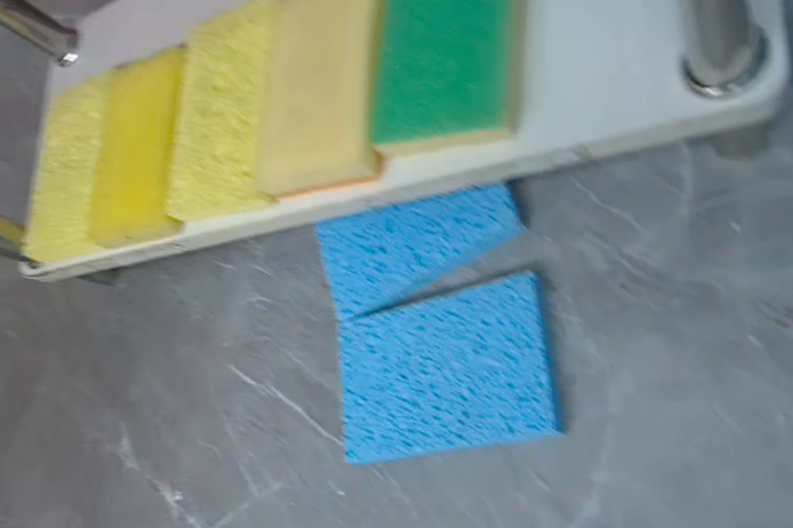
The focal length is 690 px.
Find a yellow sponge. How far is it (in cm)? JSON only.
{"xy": [223, 89], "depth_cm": 41.2}
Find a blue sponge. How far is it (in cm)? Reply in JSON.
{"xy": [443, 363], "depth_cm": 36.7}
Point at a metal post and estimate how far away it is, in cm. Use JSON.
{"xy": [724, 55], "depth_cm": 25.3}
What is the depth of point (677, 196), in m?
0.332
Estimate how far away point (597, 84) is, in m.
0.295
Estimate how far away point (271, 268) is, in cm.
47.2
